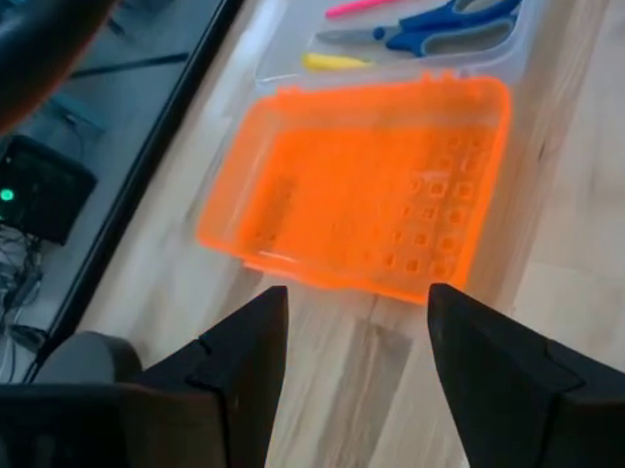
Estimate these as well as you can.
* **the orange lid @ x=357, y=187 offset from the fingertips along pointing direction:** 20.1 cm
